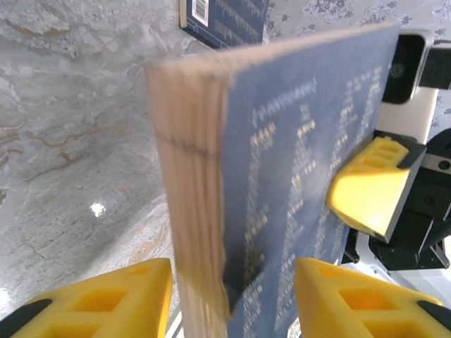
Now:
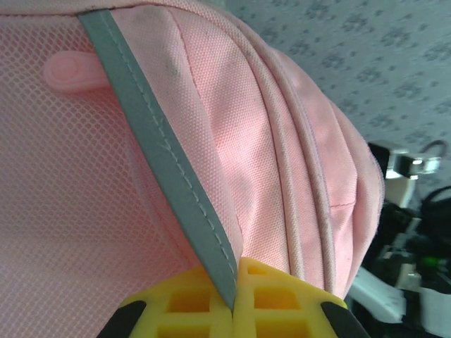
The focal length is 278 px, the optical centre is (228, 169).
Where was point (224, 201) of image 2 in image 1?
out of view
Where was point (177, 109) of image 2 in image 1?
out of view
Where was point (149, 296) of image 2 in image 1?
on the gripper
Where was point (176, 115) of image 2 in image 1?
out of view
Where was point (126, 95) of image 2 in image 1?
out of view
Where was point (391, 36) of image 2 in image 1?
out of view
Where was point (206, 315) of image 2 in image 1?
on the gripper
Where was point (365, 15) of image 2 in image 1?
out of view
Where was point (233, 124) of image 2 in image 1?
out of view
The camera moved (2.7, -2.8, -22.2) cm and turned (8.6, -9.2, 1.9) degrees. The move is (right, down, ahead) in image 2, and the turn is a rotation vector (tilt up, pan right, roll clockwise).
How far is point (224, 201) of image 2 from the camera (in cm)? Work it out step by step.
Same point in image 1: out of view, so can't triangulate
Depth ≈ 8.3 cm
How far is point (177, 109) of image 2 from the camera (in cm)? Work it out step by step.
Same point in image 1: out of view, so can't triangulate
Depth ≈ 8.2 cm
